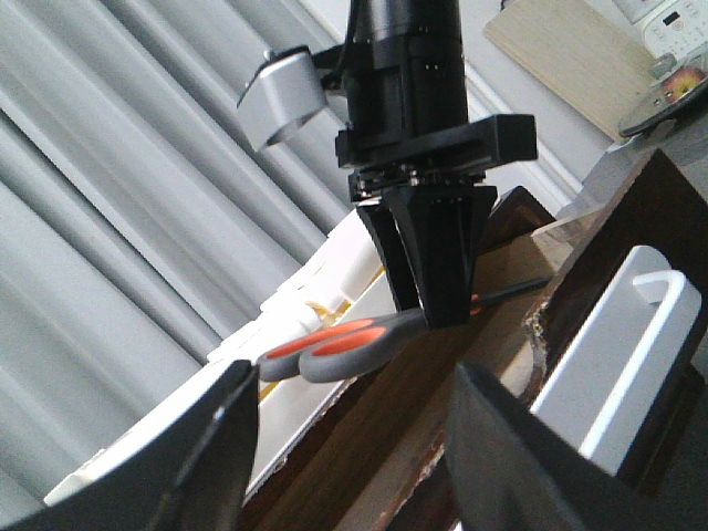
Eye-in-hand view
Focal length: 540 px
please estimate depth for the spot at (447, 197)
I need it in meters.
Close to 0.265 m.
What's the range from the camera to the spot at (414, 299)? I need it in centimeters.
Approximately 29.4 cm.
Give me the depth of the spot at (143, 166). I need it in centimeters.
It's roughly 83.8 cm from the lens.
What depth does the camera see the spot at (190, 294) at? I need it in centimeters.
Its depth is about 79.8 cm.
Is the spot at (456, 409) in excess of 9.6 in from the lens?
nope
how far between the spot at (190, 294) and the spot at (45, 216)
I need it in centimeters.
It's about 23.0 cm.
